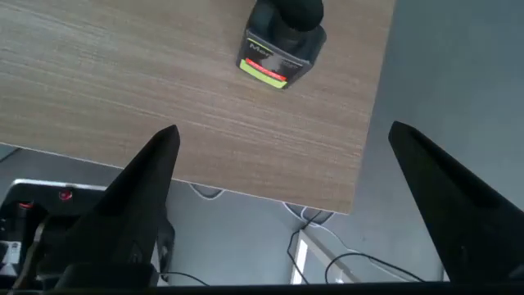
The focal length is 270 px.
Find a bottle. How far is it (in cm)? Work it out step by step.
Pixel: (284, 34)
Edges: (245, 28), (320, 50)
Span in the image = √((320 - 245)² + (50 - 28)²) = 78 px
Real span ≈ 6.2 cm
Distance from the camera = focal length × real span / span in the image = 270 × 6.2 / 78 = 21.5 cm
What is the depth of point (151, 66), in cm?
27.0
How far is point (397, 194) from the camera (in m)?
1.184
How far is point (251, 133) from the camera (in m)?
0.293
